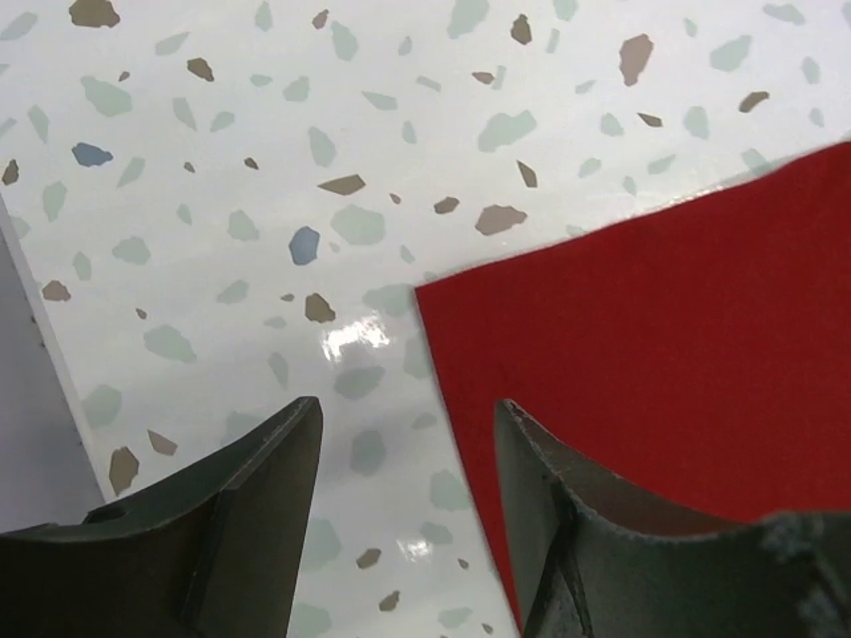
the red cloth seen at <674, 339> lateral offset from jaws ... Right by 10.9 centimeters
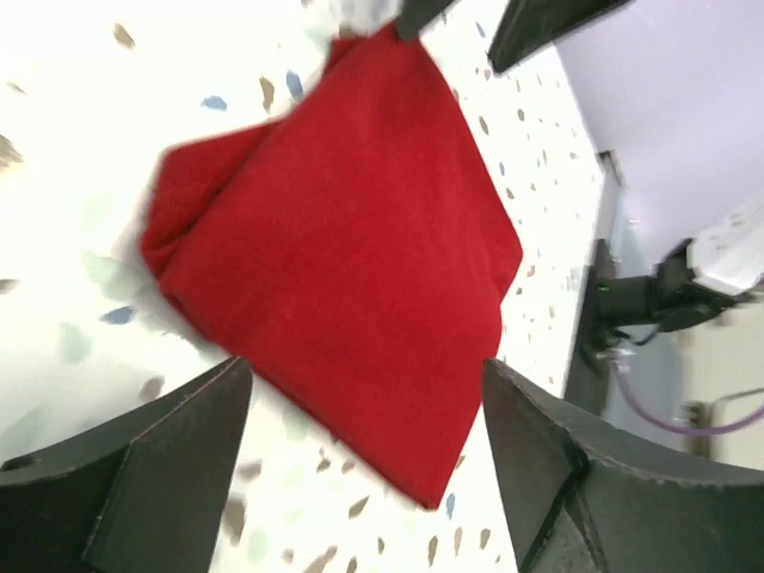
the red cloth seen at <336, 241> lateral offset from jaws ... Left by 2.0 centimeters
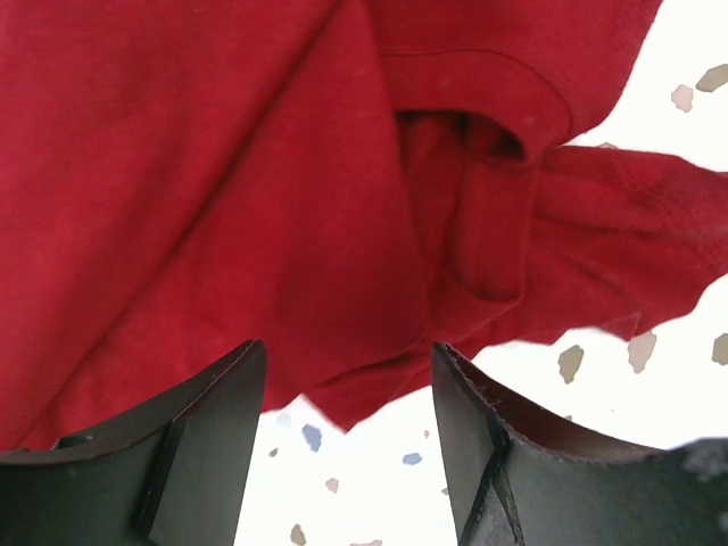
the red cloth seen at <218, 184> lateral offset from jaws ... Left by 4.5 centimeters
